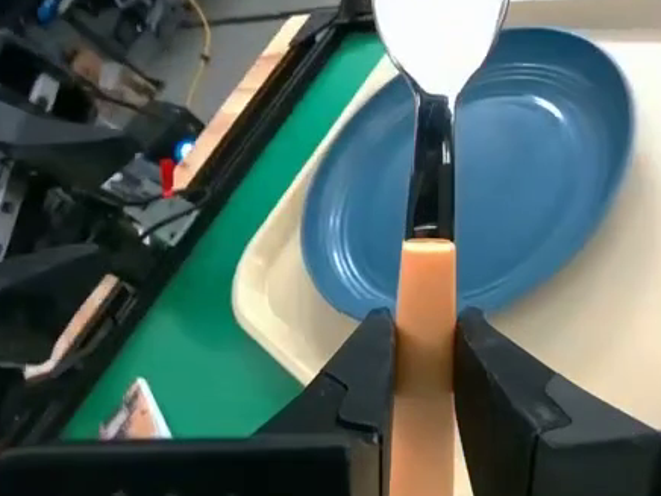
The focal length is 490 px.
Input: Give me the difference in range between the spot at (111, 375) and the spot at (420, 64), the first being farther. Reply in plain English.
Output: The extra depth of the spot at (111, 375) over the spot at (420, 64) is 18.3 inches.
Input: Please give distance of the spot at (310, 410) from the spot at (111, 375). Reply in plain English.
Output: The direct distance between the spot at (310, 410) and the spot at (111, 375) works out to 22.5 inches.
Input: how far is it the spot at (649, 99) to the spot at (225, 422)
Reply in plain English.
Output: The segment joining the spot at (649, 99) and the spot at (225, 422) has a length of 15.7 inches.
